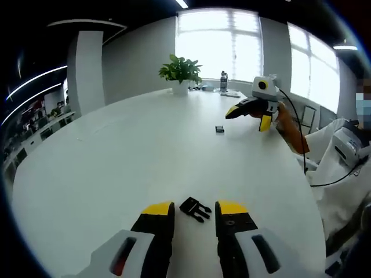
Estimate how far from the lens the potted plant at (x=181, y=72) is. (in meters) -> 0.879m.
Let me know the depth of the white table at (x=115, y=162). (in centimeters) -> 18.9cm.
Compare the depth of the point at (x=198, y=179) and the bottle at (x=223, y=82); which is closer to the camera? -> The point at (x=198, y=179).
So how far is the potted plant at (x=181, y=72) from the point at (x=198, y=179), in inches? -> 38.3in.
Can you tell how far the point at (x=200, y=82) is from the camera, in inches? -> 40.7in.
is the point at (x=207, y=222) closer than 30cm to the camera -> Yep.
